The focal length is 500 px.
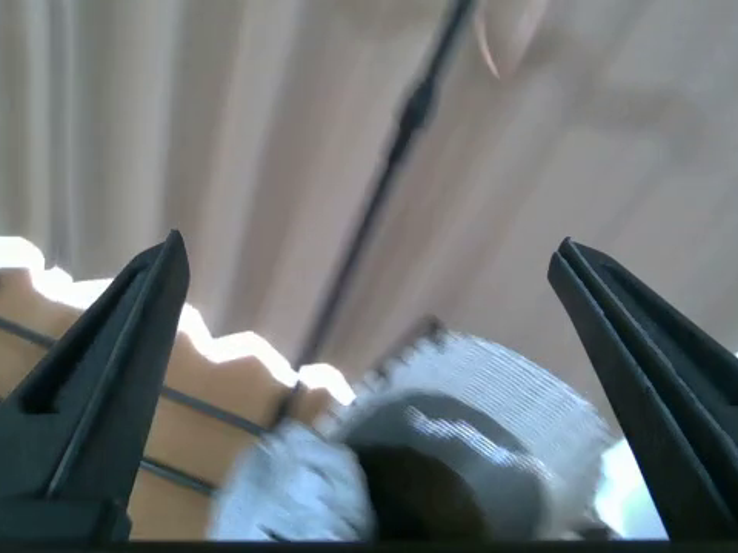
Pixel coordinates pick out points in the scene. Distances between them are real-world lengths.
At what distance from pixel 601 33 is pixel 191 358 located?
0.936 meters

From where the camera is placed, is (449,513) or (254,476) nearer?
(254,476)

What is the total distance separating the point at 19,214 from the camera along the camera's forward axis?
0.974 metres

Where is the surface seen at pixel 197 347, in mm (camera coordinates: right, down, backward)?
(-374, 157, -1066)

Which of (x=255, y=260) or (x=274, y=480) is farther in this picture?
(x=255, y=260)

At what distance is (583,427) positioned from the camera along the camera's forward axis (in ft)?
2.674

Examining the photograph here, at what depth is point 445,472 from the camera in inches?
38.10

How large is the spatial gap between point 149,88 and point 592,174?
2.451ft

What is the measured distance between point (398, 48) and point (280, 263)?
0.469 metres

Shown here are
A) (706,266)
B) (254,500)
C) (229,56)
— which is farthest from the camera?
(706,266)

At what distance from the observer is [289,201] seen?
91.0 centimetres

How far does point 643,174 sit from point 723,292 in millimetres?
289

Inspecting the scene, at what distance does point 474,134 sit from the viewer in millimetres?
819

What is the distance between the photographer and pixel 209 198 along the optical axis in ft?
3.028

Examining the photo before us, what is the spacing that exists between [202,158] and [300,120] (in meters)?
0.193

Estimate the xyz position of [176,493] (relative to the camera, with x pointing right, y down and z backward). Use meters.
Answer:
(-0.337, 0.381, -0.845)

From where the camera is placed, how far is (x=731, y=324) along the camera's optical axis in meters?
0.919

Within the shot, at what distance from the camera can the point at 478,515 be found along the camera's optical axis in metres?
0.913

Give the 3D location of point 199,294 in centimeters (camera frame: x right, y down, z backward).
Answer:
(-37.5, 4.0, -108.0)

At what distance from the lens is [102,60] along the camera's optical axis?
75.8cm

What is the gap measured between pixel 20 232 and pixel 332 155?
0.704 metres

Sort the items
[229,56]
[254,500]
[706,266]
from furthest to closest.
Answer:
1. [706,266]
2. [229,56]
3. [254,500]

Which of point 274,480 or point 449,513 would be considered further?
point 449,513
